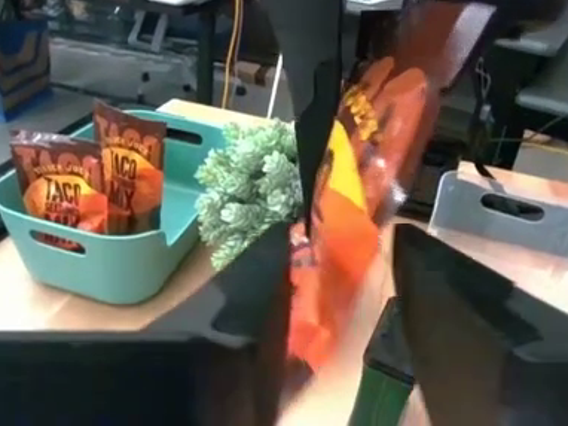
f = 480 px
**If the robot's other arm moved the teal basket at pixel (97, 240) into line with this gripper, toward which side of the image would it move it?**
Right

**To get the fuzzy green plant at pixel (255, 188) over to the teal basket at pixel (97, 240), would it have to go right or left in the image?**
Left

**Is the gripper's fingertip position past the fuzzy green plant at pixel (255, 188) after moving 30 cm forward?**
Yes

